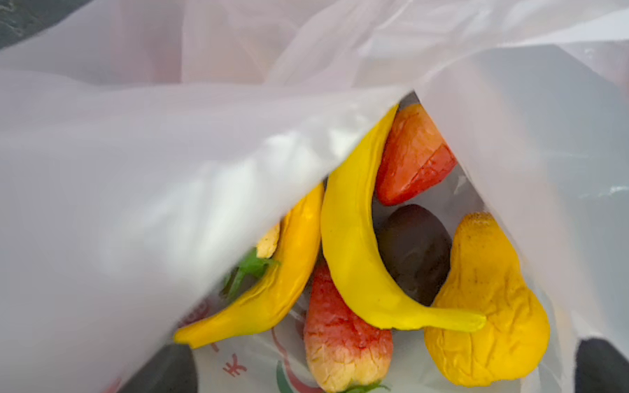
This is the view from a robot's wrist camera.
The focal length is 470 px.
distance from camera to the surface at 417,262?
28.3 cm
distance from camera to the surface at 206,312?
28.8 cm
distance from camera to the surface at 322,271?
29.2 cm
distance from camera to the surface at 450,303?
25.6 cm
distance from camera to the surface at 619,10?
10.2 cm
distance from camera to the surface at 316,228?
28.5 cm
